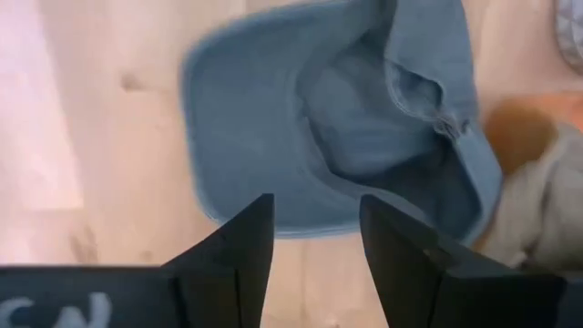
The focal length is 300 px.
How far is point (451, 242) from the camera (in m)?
0.07
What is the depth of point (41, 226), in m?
0.26
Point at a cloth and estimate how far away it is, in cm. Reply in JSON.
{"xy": [535, 237], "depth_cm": 19.7}
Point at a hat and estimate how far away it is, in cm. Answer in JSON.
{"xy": [331, 104], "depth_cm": 23.8}
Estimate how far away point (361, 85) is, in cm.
23.3
